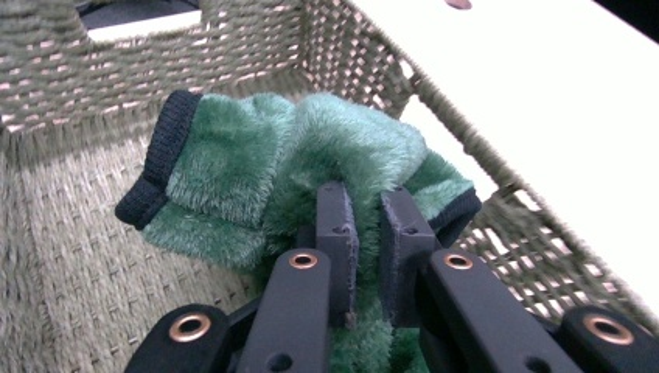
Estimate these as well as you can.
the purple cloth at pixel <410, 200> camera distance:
Not in the image.
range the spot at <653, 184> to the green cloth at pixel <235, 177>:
44 cm.
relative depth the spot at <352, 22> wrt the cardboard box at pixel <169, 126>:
Not in the image.
